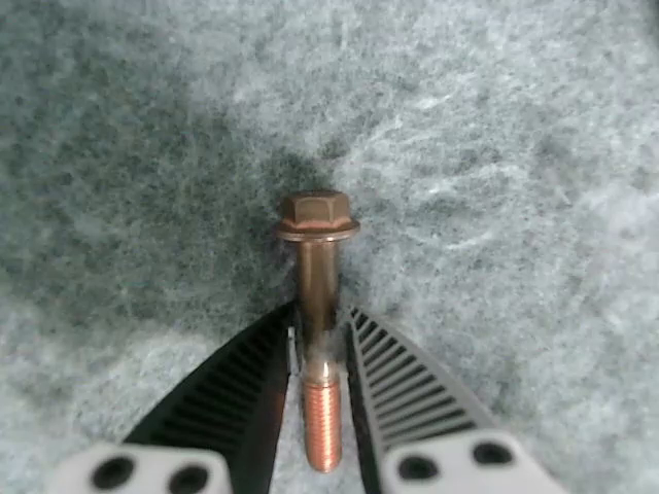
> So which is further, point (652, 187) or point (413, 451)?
Point (652, 187)
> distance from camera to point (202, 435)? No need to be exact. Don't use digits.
Eighty-two millimetres
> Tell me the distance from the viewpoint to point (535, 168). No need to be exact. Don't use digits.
One hundred fifteen millimetres
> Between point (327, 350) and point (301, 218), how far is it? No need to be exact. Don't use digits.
Thirty-four millimetres
